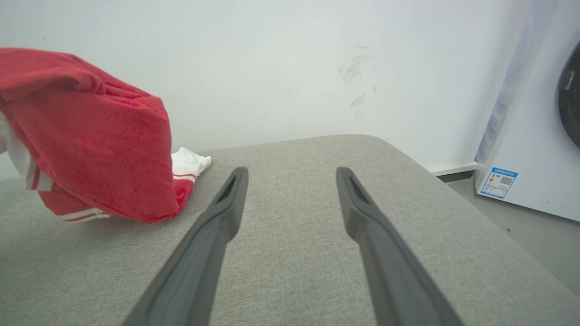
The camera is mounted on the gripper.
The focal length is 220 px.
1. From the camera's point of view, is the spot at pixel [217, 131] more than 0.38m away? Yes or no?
Yes.
